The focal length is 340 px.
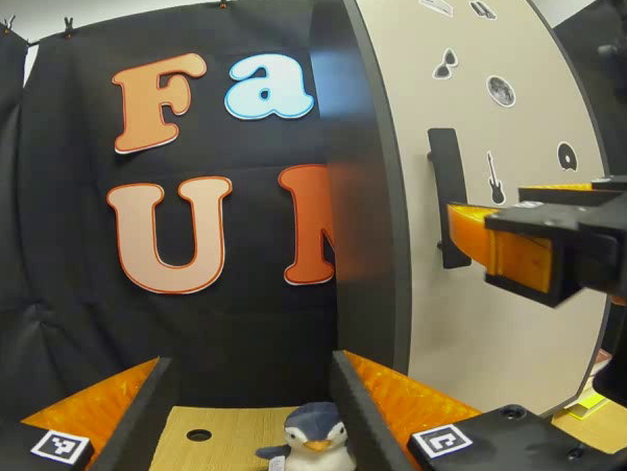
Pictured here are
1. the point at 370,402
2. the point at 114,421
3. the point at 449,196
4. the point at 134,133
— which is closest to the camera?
the point at 114,421

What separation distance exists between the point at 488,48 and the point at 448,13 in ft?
0.248

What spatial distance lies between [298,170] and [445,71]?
47.9 centimetres

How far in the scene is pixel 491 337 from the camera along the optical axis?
13.80 inches

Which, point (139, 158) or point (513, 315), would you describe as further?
point (139, 158)

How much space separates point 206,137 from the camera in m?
0.765

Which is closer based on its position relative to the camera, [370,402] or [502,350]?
[370,402]

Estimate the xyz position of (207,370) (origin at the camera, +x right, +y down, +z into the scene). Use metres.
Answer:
(-0.251, 0.395, 0.754)

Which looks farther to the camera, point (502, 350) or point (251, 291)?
point (251, 291)

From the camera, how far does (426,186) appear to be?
1.083 ft

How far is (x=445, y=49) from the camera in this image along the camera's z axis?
327mm

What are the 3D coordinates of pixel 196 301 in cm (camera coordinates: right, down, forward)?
(-27.3, 18.4, 75.0)

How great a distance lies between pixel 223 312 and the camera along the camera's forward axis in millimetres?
758

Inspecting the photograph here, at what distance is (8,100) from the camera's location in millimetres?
570

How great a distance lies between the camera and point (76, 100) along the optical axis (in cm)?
70.7

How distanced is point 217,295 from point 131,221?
297mm

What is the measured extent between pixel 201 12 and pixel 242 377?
3.960 ft

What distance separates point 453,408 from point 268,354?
74.0 cm

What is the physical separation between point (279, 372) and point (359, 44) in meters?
0.791

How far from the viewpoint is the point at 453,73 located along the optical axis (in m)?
0.328

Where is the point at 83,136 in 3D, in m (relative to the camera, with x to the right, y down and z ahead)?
(-0.623, -0.308, 0.721)

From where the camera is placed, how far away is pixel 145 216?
73.7cm

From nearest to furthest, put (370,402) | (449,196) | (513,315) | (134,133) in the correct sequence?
(370,402) < (449,196) < (513,315) < (134,133)
